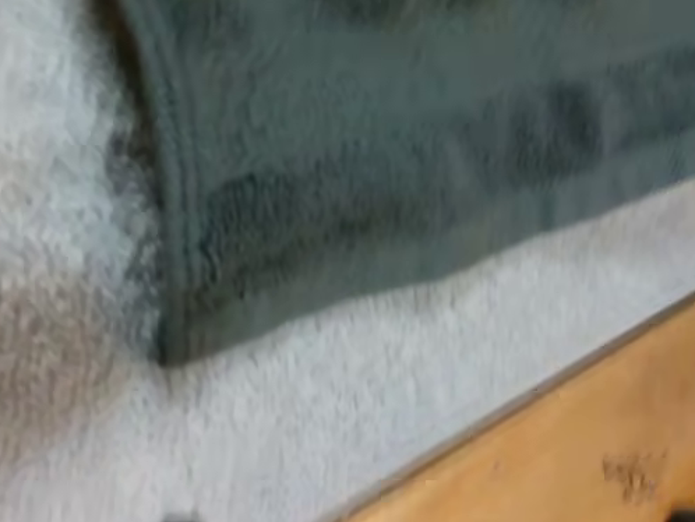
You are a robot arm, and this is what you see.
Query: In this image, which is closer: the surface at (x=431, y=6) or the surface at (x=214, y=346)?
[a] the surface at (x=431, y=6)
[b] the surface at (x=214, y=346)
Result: b
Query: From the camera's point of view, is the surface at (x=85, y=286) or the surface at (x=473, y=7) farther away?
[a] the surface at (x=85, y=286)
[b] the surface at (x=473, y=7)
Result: b
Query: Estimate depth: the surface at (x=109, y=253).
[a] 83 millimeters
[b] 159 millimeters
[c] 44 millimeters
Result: b
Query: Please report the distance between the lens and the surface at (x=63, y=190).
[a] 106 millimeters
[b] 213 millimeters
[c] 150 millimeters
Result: c
